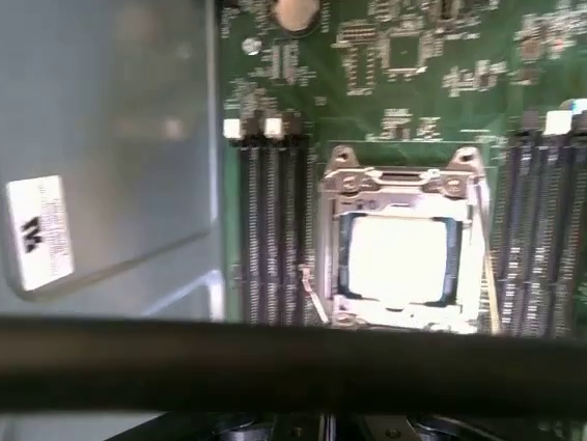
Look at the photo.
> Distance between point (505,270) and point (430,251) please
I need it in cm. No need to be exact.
3 centimetres
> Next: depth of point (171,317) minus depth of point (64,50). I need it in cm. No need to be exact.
7 centimetres
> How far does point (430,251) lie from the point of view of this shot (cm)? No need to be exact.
19 centimetres
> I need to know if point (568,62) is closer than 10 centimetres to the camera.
No
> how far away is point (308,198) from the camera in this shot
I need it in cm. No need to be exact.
20 centimetres
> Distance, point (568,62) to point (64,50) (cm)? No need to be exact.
18 centimetres
